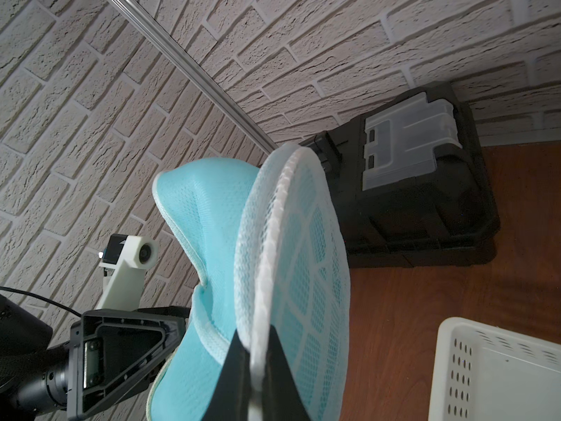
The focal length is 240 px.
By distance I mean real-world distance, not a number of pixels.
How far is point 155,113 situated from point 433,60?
24.50 inches

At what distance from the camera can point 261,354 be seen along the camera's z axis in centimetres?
6.8

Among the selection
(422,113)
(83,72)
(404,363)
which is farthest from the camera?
(83,72)

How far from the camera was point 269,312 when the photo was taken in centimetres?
7.4

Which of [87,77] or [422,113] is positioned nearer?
[422,113]

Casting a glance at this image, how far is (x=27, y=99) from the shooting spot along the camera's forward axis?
449mm

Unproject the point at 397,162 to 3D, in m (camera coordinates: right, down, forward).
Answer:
(0.143, -0.056, 0.310)

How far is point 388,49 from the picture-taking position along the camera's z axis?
405 mm

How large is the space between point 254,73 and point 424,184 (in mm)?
481

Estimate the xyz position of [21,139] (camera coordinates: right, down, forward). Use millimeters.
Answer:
(-558, -142, 447)

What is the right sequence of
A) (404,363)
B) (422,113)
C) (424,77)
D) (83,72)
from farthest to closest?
(83,72) → (424,77) → (404,363) → (422,113)

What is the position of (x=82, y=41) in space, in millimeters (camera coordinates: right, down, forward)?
(-467, -373, 503)

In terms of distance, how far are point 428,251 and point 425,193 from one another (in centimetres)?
8.9

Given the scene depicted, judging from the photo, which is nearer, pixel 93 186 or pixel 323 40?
pixel 323 40

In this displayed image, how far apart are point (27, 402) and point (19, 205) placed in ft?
1.52

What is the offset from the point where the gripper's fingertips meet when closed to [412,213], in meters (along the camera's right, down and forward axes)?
(0.161, -0.047, 0.198)

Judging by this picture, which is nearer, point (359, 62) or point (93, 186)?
point (359, 62)

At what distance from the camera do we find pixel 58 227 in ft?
1.63

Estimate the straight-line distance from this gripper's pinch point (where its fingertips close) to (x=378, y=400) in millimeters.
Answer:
364

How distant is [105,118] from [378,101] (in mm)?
634

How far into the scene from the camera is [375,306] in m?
0.42

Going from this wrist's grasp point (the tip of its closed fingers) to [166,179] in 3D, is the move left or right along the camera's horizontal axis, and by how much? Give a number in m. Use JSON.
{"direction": "left", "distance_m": 0.059}

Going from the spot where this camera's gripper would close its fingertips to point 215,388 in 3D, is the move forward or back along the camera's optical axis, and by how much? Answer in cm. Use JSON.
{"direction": "back", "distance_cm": 3.8}

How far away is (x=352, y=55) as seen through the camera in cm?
43.8

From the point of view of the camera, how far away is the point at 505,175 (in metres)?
0.39

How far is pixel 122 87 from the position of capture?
56.0 cm

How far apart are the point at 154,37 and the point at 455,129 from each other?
2.279 ft
